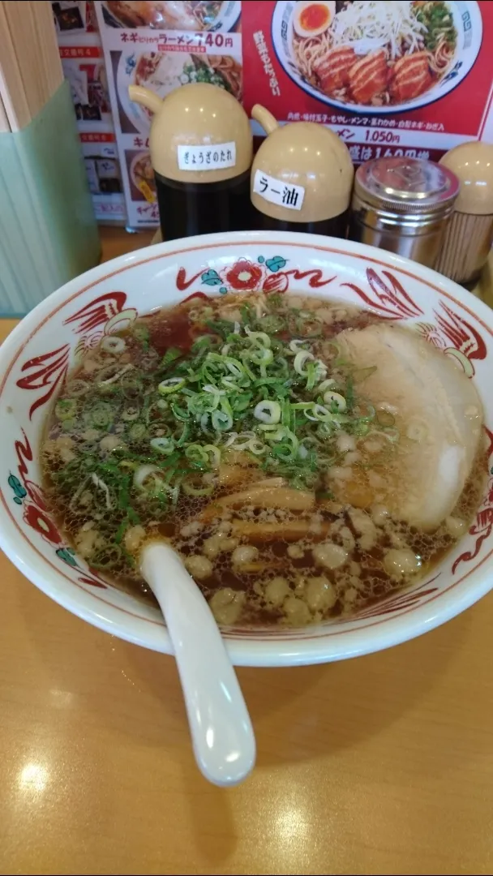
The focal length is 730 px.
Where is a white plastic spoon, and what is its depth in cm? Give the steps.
Location: (203, 670)
Edges: (160, 543), (237, 782)
Size in pixels = sqrt((237 - 160)^2 + (782 - 543)^2) = 251 px
True size: about 9.2 cm
Distance from the camera = focal length * true size / size in pixels = 730 * 9.2 / 251 = 26.8 cm
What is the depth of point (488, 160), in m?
0.459
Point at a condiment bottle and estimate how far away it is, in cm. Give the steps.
Location: (199, 160)
Edges: (186, 86), (211, 231)
Size in pixels = sqrt((211 - 186)^2 + (231 - 86)^2) = 147 px
True size: about 9.4 cm
Distance from the camera = focal length * true size / size in pixels = 730 * 9.4 / 147 = 46.7 cm
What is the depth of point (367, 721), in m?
0.326
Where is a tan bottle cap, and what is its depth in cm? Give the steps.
Location: (196, 130)
Edges: (130, 99), (251, 156)
Size in pixels = sqrt((251 - 130)^2 + (156 - 99)^2) = 134 px
True size: about 8.3 cm
Distance from the camera = focal length * true size / size in pixels = 730 * 8.3 / 134 = 45.2 cm
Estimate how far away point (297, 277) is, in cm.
47.1
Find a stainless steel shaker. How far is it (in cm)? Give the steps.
Location: (403, 206)
Edges: (353, 191), (448, 220)
Size in pixels = sqrt((448 - 353)^2 + (220 - 191)^2) = 99 px
True size: about 6.1 cm
Distance from the camera = focal length * true size / size in pixels = 730 * 6.1 / 99 = 45.0 cm
